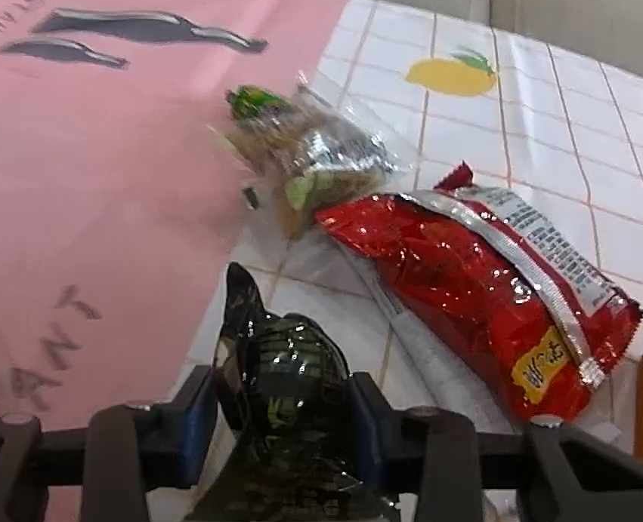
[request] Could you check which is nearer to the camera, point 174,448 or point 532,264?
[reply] point 174,448
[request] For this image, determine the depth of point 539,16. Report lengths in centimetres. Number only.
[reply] 47.5
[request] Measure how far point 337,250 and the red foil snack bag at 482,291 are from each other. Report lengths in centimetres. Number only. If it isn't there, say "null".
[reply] 7.2
